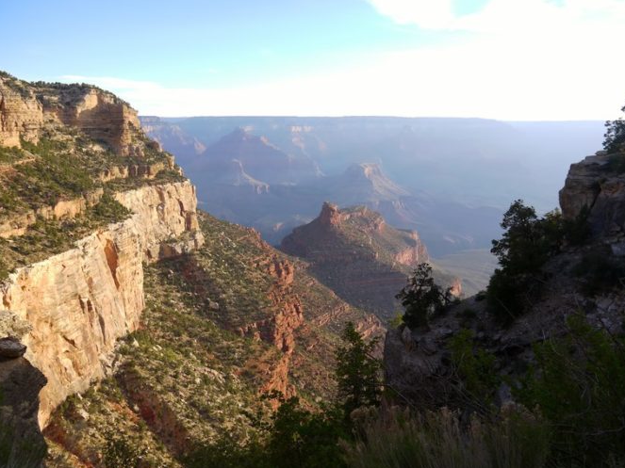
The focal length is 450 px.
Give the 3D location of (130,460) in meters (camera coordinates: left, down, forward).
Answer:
(6.57, 8.20, 16.25)

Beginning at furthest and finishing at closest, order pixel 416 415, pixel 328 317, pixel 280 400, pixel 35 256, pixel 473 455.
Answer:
1. pixel 328 317
2. pixel 35 256
3. pixel 280 400
4. pixel 416 415
5. pixel 473 455

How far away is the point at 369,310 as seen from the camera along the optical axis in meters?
77.0

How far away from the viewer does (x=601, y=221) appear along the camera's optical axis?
73.9ft

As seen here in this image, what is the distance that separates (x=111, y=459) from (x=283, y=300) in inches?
1239

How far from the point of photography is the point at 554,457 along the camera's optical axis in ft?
19.6

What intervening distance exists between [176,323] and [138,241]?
720cm

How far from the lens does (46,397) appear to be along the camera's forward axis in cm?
1807

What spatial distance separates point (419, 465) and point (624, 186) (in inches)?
880

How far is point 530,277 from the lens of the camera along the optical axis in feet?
71.0

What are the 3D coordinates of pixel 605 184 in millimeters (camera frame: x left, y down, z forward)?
(-15204, -2589, 23215)

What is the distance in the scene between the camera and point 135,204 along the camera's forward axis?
38120 millimetres

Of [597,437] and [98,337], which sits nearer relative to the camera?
[597,437]

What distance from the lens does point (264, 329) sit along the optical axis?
1627 inches

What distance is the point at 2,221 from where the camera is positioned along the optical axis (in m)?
20.7

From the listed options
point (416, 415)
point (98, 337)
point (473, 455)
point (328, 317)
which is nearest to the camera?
point (473, 455)

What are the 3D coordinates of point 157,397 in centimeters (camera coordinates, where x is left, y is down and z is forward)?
(811, 861, 2360)

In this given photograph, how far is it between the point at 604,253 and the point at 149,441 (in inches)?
874

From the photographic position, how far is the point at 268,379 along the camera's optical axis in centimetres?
3407

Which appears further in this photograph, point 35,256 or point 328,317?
point 328,317

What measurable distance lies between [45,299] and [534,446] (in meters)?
19.8

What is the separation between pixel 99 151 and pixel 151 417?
26.9m

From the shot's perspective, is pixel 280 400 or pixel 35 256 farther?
pixel 35 256
